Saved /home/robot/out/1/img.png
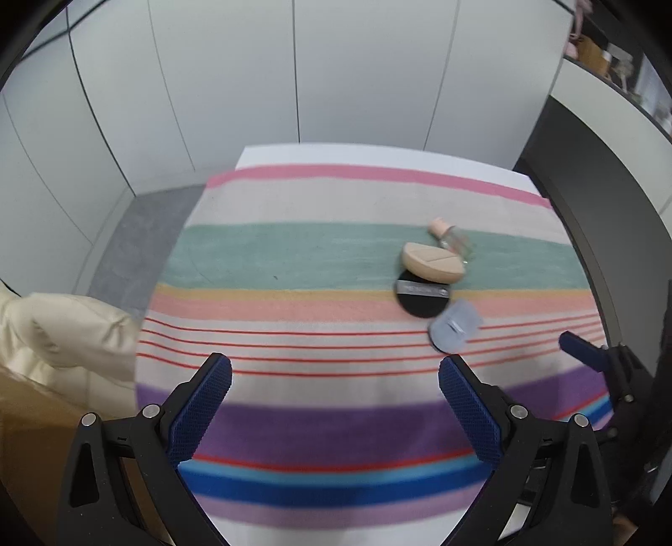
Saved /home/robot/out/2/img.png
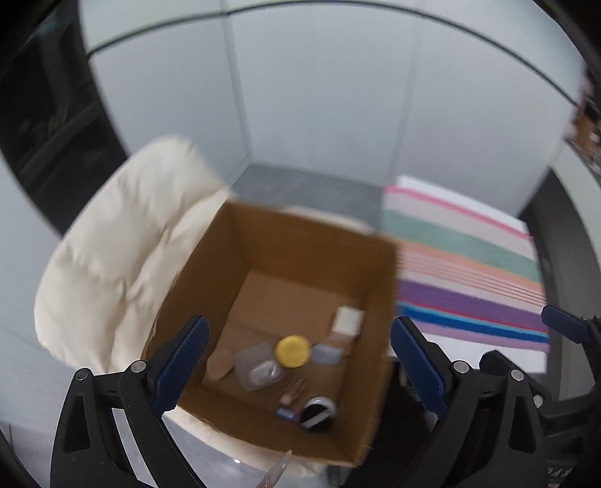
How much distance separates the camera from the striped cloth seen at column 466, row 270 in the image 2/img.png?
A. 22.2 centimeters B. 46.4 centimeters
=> B.
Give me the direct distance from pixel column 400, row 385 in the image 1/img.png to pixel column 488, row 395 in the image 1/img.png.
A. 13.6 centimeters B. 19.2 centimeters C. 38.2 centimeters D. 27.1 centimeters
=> A.
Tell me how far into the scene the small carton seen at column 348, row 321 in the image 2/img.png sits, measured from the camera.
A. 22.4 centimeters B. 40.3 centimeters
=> B.
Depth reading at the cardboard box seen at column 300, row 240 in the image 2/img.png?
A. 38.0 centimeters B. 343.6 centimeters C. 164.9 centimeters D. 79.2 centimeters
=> A.
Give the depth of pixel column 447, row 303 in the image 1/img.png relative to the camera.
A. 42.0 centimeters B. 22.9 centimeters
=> B.
